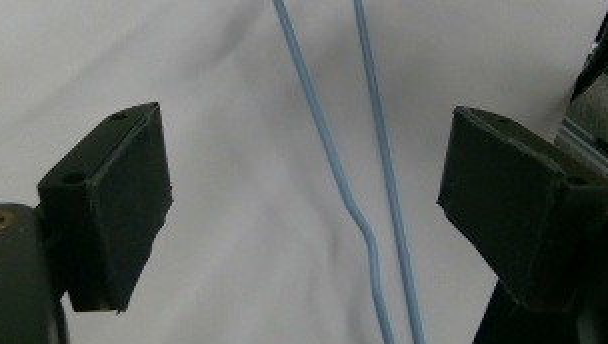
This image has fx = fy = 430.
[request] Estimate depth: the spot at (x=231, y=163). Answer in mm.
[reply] About 209 millimetres
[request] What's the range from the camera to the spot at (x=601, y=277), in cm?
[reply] About 7.6 centimetres
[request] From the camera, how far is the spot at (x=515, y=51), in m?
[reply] About 0.306 metres
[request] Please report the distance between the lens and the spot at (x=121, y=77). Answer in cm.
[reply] About 20.9 centimetres
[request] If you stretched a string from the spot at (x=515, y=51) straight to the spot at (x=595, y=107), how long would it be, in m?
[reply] About 1.200 metres
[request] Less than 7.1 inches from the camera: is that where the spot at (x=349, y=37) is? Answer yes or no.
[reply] No
